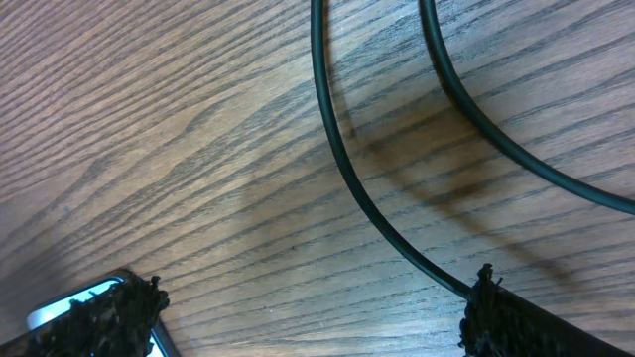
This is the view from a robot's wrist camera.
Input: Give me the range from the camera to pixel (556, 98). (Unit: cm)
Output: 10.9 cm or so.
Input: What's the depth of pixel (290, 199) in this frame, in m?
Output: The depth is 0.146 m.
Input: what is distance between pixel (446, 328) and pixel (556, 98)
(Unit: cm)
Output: About 10.2 cm.
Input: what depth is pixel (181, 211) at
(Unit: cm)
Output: 16.4 cm, roughly.
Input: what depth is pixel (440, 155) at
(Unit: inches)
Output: About 4.9 in.
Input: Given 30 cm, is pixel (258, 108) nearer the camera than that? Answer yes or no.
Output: Yes
